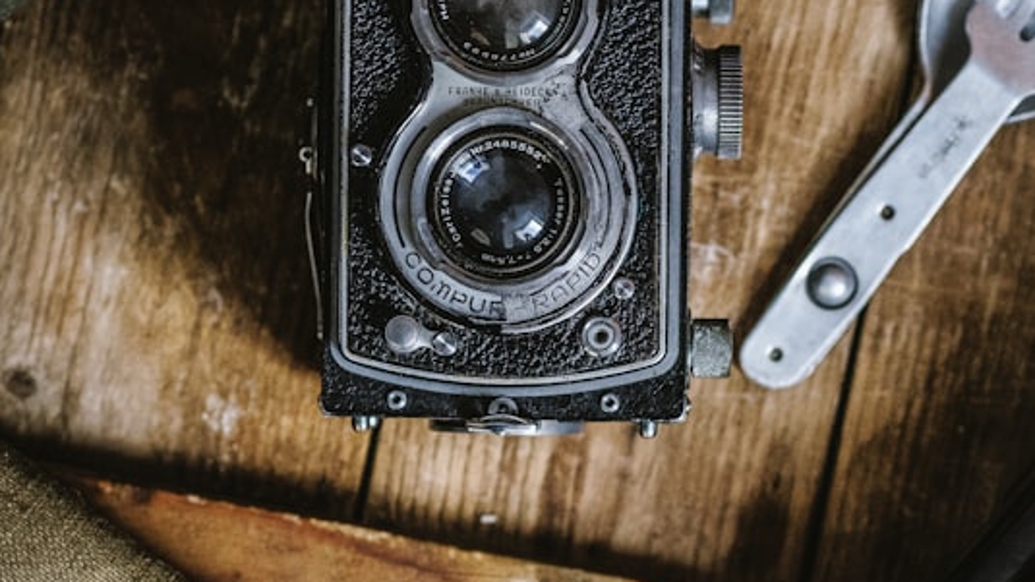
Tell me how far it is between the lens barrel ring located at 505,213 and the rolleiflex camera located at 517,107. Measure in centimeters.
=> Around 2.2 centimeters.
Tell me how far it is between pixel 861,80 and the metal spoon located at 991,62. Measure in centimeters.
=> Around 3.2 centimeters.
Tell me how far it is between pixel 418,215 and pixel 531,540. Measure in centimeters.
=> Around 9.8 centimeters.
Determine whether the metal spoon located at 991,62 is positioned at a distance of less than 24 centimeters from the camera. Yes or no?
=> no
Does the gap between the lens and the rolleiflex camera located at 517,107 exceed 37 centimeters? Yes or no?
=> yes
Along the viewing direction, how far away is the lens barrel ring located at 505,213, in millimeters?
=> Its depth is about 535 millimeters.
